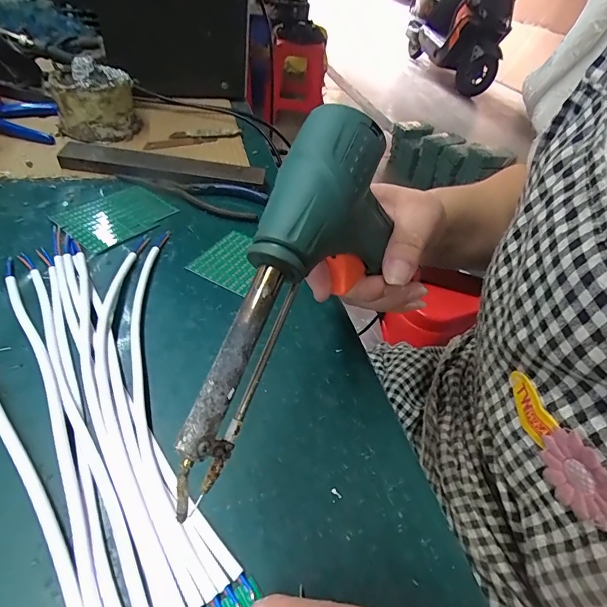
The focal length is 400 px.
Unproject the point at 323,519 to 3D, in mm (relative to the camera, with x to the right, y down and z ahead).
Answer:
(10, 113, 207)

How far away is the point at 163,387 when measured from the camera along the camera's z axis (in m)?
0.254

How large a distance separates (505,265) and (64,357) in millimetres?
277

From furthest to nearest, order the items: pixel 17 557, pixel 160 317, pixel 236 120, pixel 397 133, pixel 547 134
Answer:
pixel 397 133
pixel 236 120
pixel 160 317
pixel 547 134
pixel 17 557

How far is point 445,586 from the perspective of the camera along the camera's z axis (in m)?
0.191

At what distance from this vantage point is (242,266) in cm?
33.9

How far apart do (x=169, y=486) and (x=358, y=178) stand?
0.606 ft

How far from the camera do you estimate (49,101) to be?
47.8 cm

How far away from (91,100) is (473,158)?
1.796 m

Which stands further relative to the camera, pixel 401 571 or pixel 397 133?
pixel 397 133

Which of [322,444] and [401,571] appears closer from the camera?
[401,571]

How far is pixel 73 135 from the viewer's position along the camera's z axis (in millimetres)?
452

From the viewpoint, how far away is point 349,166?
18.1 centimetres

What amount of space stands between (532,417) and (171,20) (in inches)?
26.48

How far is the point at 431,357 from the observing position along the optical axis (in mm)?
413

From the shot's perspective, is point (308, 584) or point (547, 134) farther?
point (547, 134)

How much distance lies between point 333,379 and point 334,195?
13.7 centimetres

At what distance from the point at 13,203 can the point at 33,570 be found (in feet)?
1.055

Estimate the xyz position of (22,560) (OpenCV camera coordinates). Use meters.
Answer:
(-0.129, 0.118, 0.182)

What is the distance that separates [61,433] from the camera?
220mm

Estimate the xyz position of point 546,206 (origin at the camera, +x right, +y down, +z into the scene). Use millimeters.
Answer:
(120, -48, 195)

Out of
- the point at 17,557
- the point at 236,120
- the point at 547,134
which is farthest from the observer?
the point at 236,120

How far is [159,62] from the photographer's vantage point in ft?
2.163
